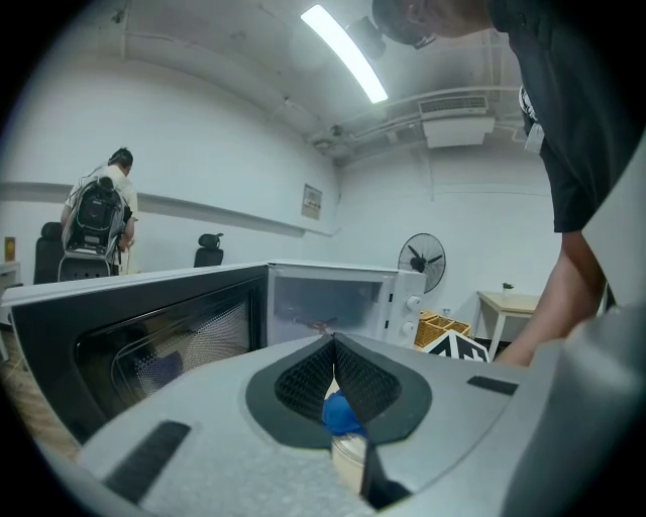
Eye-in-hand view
How far away does pixel column 398, row 172 sit from the point where this was shot?
(A) 1.04 m (B) 2.25 m
Answer: B
Depth to pixel column 416, row 226, please.
(A) 3.45 m (B) 2.08 m (C) 9.54 m (D) 5.74 m
Answer: B
What is the distance between the camera and pixel column 353, row 331?
(A) 0.23 m (B) 0.48 m
Answer: B
What is the distance between the camera and pixel column 251, row 247?
(A) 1.92 m (B) 2.96 m
Answer: A
